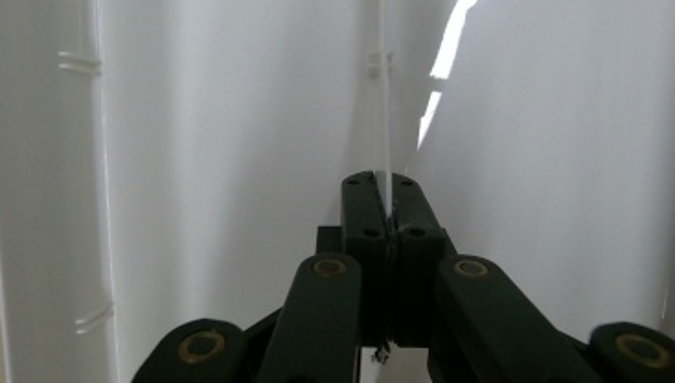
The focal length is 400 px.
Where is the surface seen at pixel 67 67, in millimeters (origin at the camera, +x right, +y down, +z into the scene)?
(-108, -50, 159)

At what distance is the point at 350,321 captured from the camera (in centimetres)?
6.2

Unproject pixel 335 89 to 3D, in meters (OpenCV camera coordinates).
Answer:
(-0.001, -0.041, 0.161)

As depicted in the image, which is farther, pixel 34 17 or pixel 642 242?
pixel 642 242

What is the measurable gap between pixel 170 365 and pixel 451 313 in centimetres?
4.5

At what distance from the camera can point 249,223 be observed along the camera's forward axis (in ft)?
0.568

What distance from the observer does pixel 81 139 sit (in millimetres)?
167

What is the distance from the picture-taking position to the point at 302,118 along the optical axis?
6.46 inches

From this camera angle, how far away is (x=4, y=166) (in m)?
0.128

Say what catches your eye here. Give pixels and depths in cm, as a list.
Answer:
- tray (228, 150): 16.9 cm

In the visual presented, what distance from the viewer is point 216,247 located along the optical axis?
0.176 metres

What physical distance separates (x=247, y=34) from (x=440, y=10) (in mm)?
77

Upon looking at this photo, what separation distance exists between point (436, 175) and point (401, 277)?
8.6cm

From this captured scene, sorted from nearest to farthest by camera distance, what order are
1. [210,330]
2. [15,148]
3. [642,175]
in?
[210,330]
[15,148]
[642,175]

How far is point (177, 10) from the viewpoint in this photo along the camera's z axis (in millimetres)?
163

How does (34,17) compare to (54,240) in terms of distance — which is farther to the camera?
(54,240)

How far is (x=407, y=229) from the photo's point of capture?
0.085 metres

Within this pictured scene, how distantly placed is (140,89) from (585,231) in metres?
0.194
